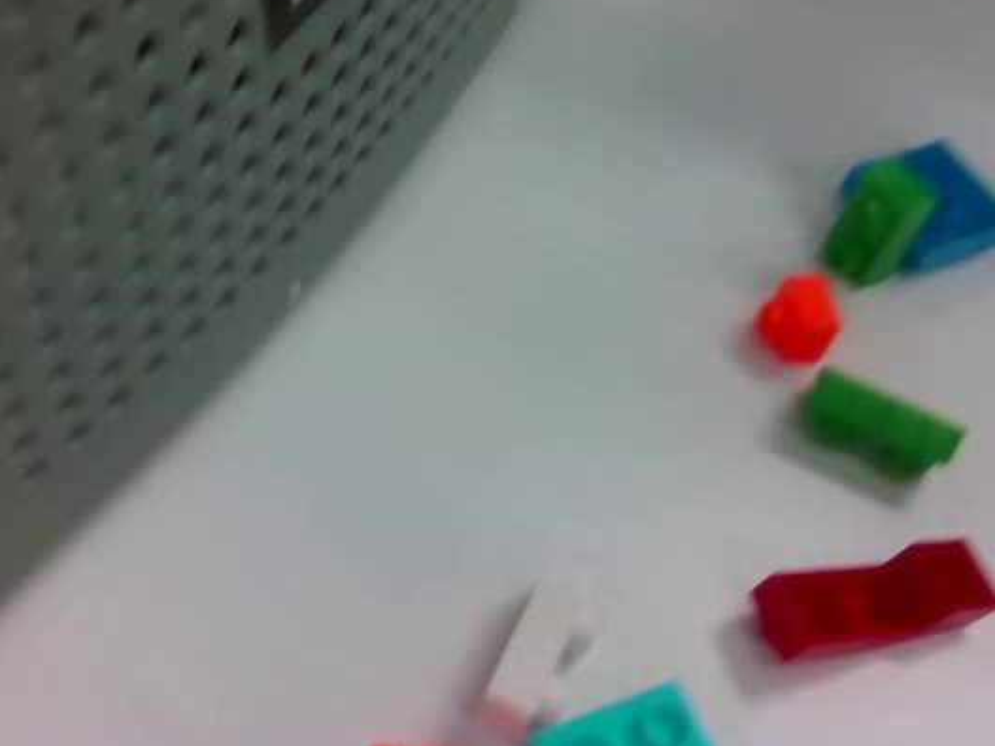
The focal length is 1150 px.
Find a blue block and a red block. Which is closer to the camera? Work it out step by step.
Blue block: pixel (960, 231), depth ≈ 29.2 cm
Red block: pixel (933, 590), depth ≈ 23.0 cm
Depths: 23.0 < 29.2
Answer: red block
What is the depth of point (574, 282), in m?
0.291
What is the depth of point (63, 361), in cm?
19.2
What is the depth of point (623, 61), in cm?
34.5
